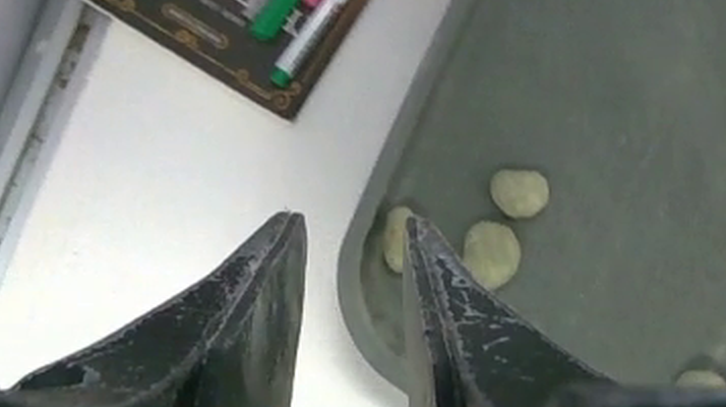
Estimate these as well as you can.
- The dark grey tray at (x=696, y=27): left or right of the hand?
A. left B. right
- B
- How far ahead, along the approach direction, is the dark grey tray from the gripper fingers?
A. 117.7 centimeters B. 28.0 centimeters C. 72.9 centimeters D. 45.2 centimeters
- B
